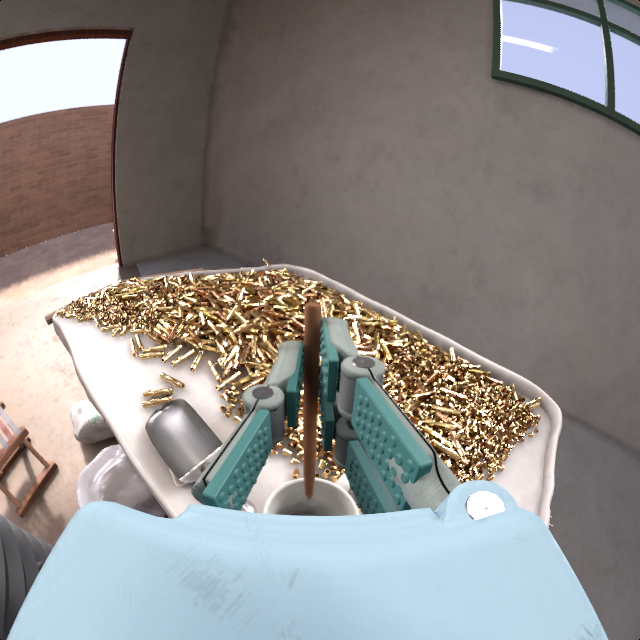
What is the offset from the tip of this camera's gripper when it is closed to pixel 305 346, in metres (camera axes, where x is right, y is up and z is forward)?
(-0.003, 0.012, 0.007)

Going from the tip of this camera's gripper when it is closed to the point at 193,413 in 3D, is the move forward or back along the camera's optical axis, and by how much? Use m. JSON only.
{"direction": "forward", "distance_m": 0.197}

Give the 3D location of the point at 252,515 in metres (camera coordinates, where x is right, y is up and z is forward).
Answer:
(-0.011, -0.032, 0.036)

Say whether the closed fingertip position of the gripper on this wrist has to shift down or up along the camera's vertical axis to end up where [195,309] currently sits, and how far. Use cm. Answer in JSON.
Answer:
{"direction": "up", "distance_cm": 4.8}

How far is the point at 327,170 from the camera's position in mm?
1399

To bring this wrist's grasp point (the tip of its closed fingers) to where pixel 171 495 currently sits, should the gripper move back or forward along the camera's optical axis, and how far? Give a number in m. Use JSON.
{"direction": "forward", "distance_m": 0.116}

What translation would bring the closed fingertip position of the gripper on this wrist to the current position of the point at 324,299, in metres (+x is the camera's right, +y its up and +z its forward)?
(0.015, 0.073, 0.509)

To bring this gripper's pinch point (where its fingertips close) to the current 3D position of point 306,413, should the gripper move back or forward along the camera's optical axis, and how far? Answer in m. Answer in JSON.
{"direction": "forward", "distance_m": 0.018}

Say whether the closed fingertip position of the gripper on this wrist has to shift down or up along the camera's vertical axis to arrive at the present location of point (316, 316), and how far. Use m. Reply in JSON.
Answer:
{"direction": "up", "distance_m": 0.027}

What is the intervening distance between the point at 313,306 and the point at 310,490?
0.134m

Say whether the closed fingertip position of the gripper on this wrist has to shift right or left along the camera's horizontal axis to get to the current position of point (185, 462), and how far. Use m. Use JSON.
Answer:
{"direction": "left", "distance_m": 0.166}

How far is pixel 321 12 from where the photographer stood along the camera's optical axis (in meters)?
0.915

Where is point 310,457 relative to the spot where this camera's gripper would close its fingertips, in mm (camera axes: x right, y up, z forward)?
(-2, -62, 28)

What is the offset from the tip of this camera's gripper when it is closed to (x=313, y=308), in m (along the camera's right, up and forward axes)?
(0.001, 0.030, 0.001)

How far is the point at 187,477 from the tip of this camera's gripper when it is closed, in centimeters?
24.6

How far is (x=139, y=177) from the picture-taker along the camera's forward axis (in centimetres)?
161.4

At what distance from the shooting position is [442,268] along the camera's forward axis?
1.221 metres

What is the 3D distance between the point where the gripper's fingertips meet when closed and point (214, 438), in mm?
246
